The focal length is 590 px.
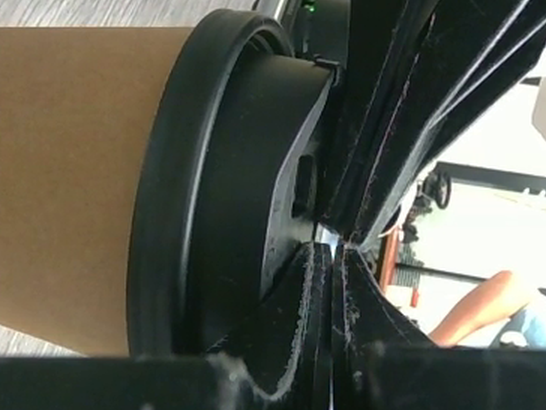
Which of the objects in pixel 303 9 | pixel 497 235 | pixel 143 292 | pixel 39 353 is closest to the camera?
pixel 143 292

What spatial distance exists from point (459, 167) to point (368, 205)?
431.8 cm

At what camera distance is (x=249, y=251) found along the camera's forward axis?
0.10m

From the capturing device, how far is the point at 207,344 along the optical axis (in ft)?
0.35

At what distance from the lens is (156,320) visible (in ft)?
0.33

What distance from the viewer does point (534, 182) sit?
13.599 ft

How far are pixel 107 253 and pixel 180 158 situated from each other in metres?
0.02

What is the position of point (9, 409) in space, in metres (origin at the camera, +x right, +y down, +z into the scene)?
(-0.014, 0.011, 0.034)

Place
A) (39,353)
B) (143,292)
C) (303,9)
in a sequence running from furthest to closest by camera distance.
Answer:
(303,9)
(39,353)
(143,292)

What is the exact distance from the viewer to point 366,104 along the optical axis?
0.429 ft

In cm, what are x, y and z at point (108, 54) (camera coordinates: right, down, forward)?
(-3.1, -2.9, 11.4)

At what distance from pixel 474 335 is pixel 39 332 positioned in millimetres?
1328

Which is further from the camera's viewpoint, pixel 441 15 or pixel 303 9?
pixel 303 9

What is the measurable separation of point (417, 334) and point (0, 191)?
7.8 centimetres

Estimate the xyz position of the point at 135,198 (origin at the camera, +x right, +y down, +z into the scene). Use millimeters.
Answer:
(-22, -1, 98)

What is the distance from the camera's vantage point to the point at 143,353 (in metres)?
0.10

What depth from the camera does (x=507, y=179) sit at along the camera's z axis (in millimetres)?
4180

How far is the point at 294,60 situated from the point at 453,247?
4224 millimetres

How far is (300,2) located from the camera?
45.8 centimetres

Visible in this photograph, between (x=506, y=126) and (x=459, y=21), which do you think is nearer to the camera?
(x=459, y=21)

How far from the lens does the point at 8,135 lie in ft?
0.37

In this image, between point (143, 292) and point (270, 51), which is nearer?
point (143, 292)

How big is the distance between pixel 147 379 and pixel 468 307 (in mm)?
1421
